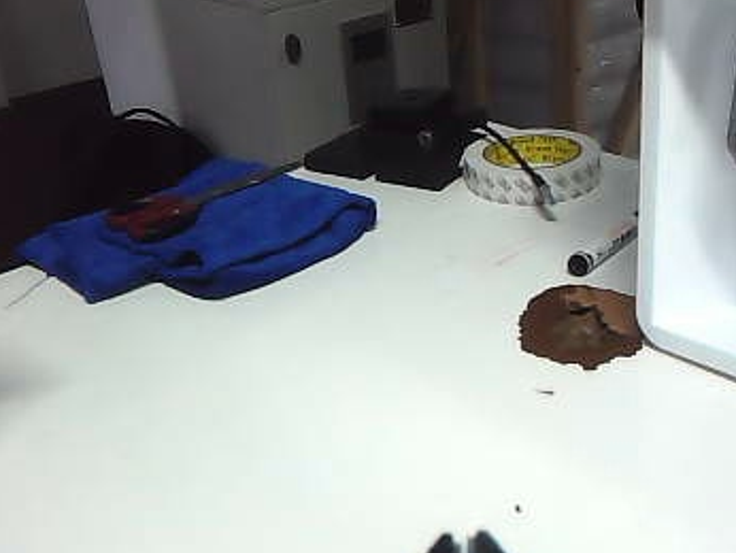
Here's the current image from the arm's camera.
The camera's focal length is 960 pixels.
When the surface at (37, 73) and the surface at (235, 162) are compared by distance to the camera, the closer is the surface at (235, 162).
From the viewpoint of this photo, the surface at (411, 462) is 19.5 in away.
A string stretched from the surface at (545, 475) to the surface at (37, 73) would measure 146.8 in.
